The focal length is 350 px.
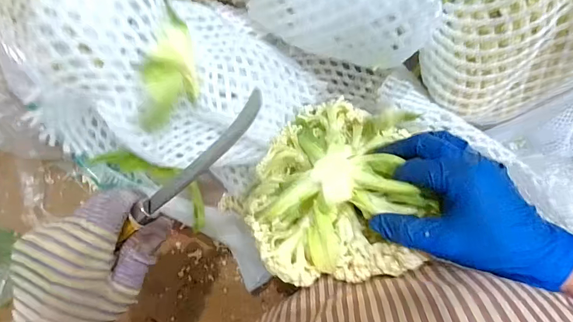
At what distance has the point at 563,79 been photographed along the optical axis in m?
0.318

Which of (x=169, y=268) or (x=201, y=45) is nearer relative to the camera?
(x=201, y=45)

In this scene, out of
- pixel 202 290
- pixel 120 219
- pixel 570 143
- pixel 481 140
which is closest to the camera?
pixel 120 219

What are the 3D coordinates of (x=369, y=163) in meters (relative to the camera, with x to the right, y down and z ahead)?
(0.069, 0.002, 0.296)

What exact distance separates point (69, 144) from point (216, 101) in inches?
5.03

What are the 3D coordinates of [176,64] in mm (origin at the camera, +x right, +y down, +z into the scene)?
(-93, -81, 299)

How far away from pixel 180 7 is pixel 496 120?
1.104 ft

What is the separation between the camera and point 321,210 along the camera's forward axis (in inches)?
11.03

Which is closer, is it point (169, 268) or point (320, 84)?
point (320, 84)

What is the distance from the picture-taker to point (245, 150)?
1.212 ft

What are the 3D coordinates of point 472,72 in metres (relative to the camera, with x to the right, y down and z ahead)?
(0.164, -0.078, 0.313)

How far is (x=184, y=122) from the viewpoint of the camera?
0.365 metres

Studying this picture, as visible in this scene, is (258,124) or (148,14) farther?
(258,124)

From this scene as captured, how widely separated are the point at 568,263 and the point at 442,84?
17.3cm

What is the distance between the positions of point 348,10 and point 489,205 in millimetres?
173

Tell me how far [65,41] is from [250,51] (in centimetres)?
14.9

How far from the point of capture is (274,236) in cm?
30.0

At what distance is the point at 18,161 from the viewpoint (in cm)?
44.2

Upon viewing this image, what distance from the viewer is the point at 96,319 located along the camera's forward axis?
0.235m

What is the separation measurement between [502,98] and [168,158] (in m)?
0.323

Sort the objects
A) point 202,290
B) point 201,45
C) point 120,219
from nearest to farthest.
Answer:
point 120,219
point 201,45
point 202,290

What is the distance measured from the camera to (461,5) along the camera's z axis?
0.286 m

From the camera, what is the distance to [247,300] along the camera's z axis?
16.63 inches
